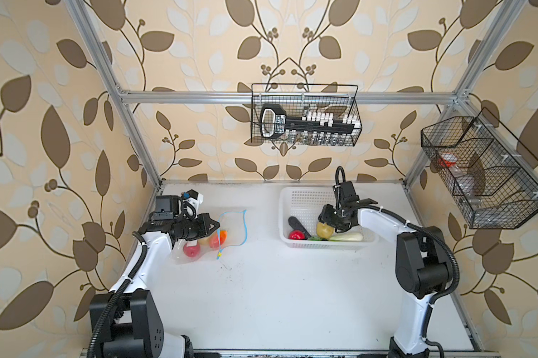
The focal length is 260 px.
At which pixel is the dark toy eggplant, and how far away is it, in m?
(295, 224), 1.026 m
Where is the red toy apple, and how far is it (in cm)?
(192, 251), 94.9 cm
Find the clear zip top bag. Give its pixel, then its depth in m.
(232, 231), 1.070 m
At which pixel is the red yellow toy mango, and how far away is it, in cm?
(218, 237), 84.7 cm
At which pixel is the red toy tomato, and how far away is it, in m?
(296, 235), 0.970 m
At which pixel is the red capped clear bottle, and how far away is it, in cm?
(448, 159), 82.1 cm
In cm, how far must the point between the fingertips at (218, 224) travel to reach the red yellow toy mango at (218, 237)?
4.1
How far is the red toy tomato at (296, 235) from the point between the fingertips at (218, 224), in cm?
29.4
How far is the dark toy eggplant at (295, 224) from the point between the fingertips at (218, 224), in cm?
31.9
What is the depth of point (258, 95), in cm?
90.7
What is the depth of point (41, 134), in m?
0.637
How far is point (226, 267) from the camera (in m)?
0.956
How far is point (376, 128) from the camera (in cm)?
104.1
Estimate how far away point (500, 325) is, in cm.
77.2
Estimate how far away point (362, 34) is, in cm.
79.5
